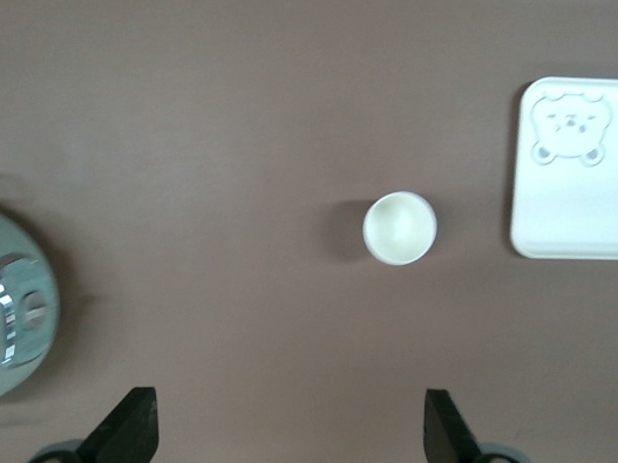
Can you tell how far pixel 463,437 is from the camera? -> approx. 117 millimeters
Give me the range from the camera to pixel 231,141. -> approx. 560 millimeters
How far back from the lens is pixel 116,347? -> approx. 585 millimeters
What's the distance to pixel 483,182 from the camera position? -> approx. 567 millimeters
